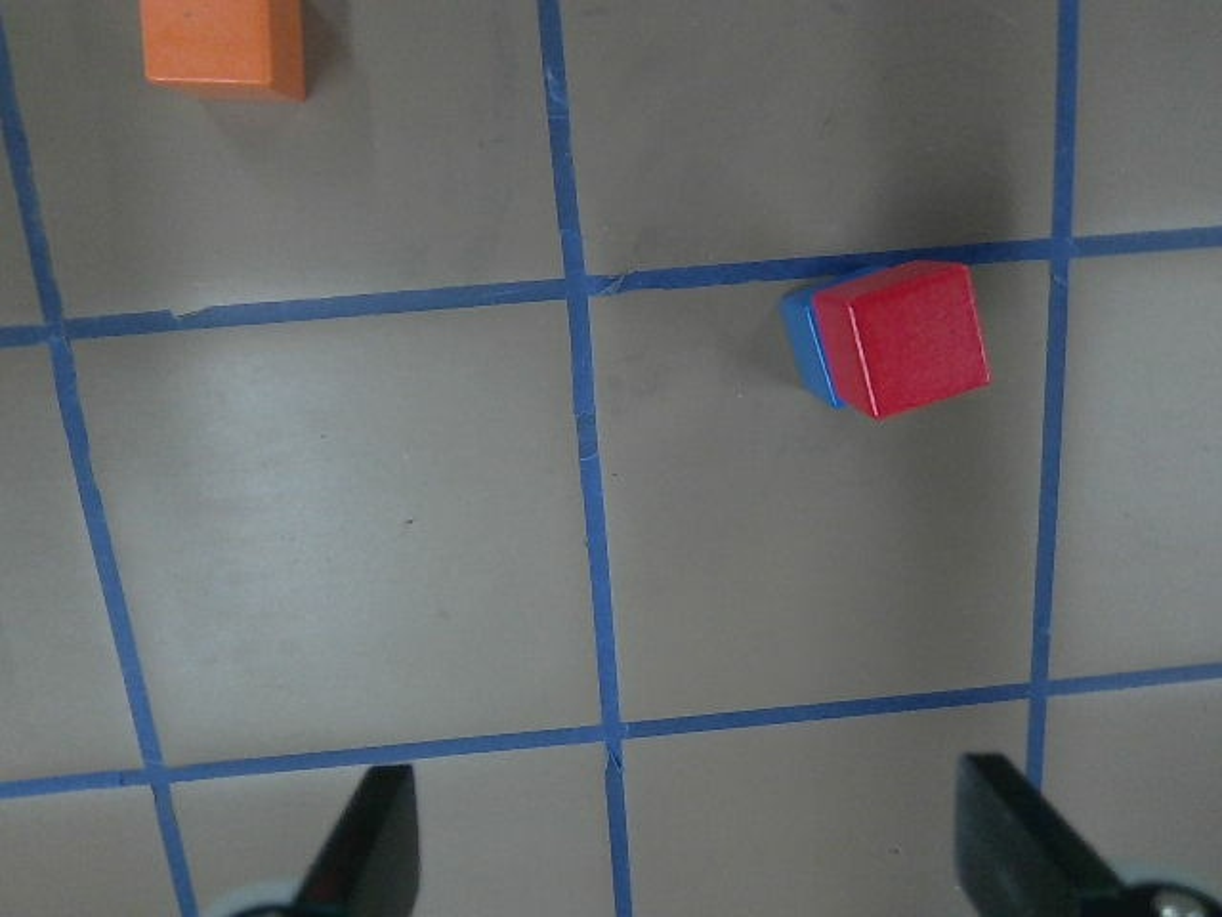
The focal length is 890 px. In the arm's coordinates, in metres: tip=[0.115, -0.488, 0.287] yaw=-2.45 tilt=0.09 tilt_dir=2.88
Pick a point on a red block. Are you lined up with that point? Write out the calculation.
Red block: pixel (902, 325)
Going straight down, the gripper lands at: (610, 468)
Error right in the picture ≈ 0.109 m
Error up in the picture ≈ 0.072 m
Picture right, in the arm's axes = (cos(yaw), sin(yaw)) = (cos(-2.45), sin(-2.45)) = (-0.770, -0.638)
Picture up, in the arm's axes = (-sin(yaw), cos(yaw)) = (0.638, -0.770)
Move = error right · picture right + error up · picture up = 0.109 · (-0.770, -0.638) + 0.072 · (0.638, -0.770) = (-0.038, -0.125) m
Goal = tip + move = (0.115, -0.488) + (-0.038, -0.125) = (0.077, -0.613) m
Length of the move = √((-0.038)² + (-0.125)²) = 0.131 m
Lined up (within 0.02 m)? 0.131 ≥ 0.02, so no
